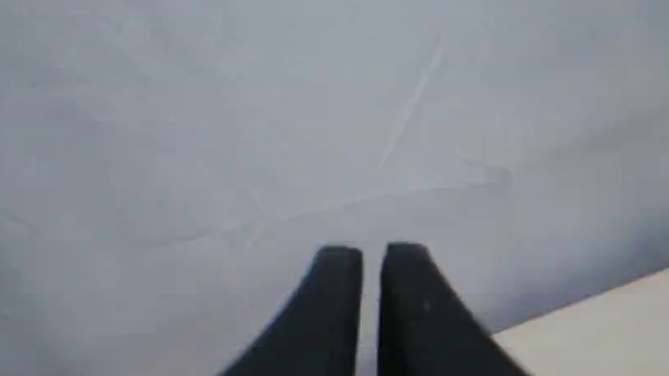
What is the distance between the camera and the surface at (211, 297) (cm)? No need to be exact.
73 cm.
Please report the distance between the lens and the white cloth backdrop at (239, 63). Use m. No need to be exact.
0.66 m.
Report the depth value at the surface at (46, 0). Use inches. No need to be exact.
26 in.
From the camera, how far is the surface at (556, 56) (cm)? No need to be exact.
66 cm.
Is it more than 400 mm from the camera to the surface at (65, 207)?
Yes.
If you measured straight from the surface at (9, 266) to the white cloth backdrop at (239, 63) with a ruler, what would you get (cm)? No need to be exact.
30 cm.
